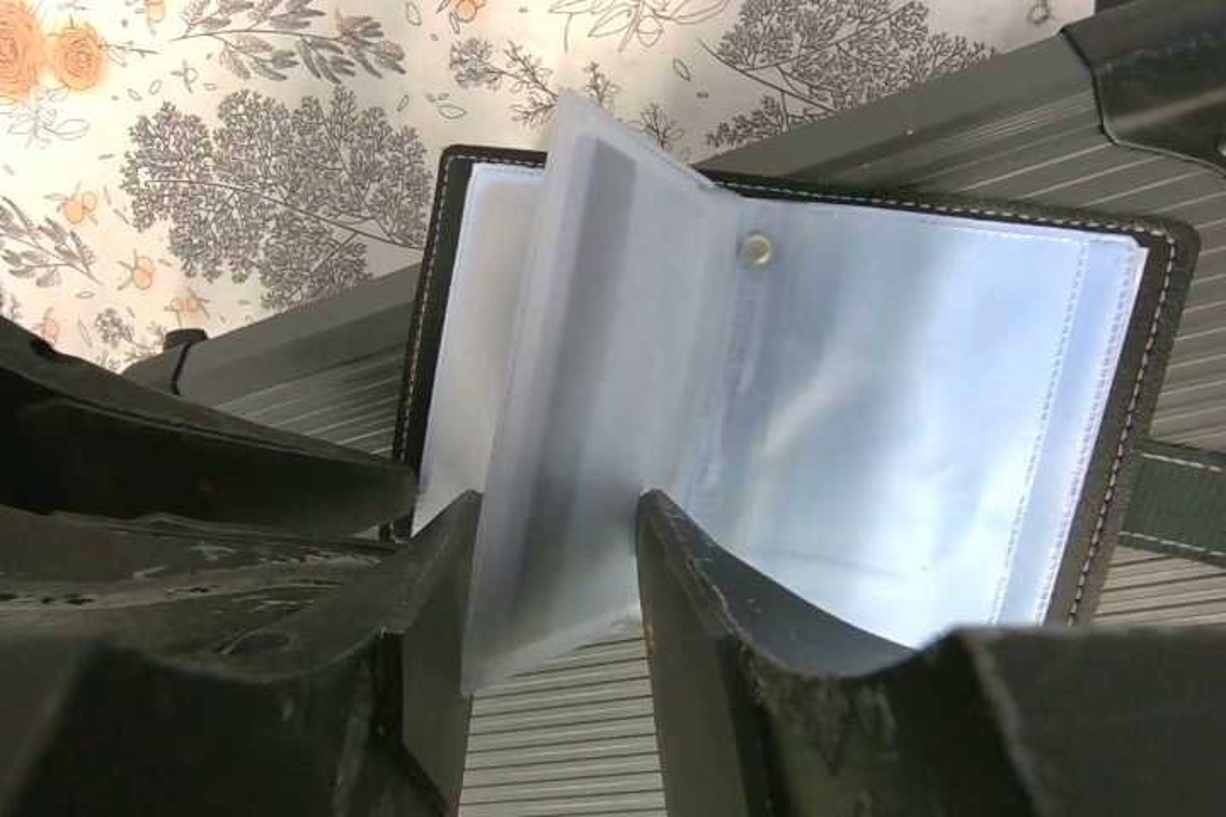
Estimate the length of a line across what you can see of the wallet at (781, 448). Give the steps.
Physical size ≈ 15.2 cm
Edge pixels: (405, 369), (1118, 520)
Size in the image = sqrt((1118 - 405)^2 + (520 - 369)^2) = 729 px
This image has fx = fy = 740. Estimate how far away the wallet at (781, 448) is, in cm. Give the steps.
Depth = focal length * physical size / size in the image = 740 * 15.2 / 729 = 15.4 cm
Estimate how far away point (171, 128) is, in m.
0.32
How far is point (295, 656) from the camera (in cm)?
6.9
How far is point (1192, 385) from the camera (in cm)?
14.0
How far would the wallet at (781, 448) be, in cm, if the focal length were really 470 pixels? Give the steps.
Depth = focal length * physical size / size in the image = 470 * 15.2 / 729 = 9.8 cm
